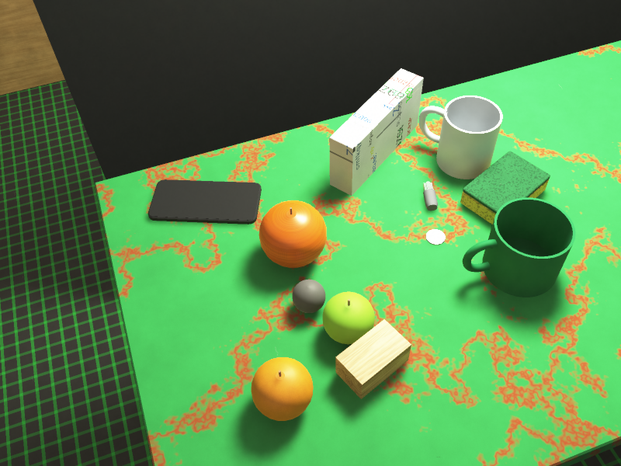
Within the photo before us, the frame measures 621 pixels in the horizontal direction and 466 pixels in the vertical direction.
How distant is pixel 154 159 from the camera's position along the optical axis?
1.234 metres

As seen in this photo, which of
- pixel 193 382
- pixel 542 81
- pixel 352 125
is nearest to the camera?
pixel 193 382

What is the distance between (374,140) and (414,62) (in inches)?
19.51

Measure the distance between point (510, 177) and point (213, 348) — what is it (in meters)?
0.447

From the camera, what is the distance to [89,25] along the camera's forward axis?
0.991 metres

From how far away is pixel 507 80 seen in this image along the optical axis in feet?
3.366

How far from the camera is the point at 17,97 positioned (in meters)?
2.083

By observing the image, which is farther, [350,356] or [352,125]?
[352,125]

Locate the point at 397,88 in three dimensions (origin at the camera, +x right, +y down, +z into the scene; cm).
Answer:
(11.9, -19.9, 88.1)

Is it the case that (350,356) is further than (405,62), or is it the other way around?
(405,62)

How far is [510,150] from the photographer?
36.49 inches

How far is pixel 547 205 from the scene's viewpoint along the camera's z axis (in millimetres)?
761

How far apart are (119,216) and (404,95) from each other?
1.385 feet

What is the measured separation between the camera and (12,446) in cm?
135.4

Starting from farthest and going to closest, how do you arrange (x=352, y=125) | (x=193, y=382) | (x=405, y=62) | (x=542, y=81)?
(x=405, y=62) > (x=542, y=81) > (x=352, y=125) > (x=193, y=382)

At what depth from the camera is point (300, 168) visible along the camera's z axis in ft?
3.007

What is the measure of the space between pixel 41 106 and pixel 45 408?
3.469ft

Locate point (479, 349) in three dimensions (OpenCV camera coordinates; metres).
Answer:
(0.193, 0.132, 0.729)

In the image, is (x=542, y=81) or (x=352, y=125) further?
(x=542, y=81)

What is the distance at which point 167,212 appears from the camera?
0.862m

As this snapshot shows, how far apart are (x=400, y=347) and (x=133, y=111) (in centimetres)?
69.5

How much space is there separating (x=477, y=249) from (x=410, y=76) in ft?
0.961

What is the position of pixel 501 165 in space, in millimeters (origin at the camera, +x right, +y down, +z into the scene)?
(260, -92, 869)
